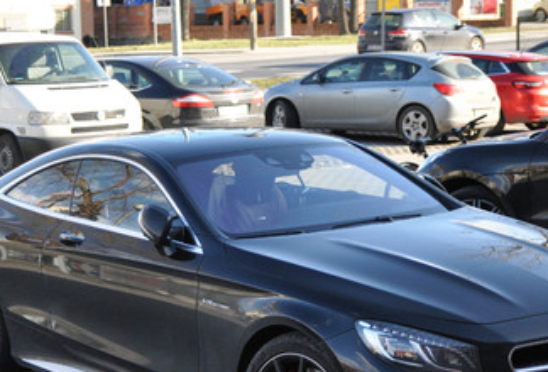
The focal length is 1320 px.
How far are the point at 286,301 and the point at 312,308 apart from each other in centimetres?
15

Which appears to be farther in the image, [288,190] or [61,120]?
[61,120]

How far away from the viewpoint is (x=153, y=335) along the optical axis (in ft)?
20.9

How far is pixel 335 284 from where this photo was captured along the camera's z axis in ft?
18.4

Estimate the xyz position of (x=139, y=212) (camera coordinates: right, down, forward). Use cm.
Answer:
(-67, 13, 662)

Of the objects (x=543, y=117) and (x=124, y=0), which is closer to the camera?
(x=543, y=117)

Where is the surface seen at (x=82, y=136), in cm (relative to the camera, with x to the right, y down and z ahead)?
(-255, -66, 1762)

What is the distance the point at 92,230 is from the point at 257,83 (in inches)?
964

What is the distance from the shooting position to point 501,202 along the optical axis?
10.6 metres

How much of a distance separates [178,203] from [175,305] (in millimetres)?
527

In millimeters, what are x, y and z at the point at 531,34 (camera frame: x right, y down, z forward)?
(10959, -6427, 56436)

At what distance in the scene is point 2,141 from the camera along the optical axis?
17847 mm

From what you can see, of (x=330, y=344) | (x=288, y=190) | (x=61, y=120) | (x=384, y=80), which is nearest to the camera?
(x=330, y=344)

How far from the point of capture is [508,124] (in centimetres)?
2305

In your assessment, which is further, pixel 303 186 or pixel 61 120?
pixel 61 120

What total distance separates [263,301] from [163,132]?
1948 mm

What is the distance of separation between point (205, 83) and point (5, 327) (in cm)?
1311

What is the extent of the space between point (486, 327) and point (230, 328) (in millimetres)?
1210

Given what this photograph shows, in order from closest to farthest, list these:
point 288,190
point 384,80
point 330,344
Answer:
point 330,344 < point 288,190 < point 384,80

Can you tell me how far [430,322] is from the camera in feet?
17.5

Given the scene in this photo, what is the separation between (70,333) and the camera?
6916mm

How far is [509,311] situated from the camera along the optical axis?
5403mm

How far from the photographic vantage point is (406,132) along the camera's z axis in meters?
21.0
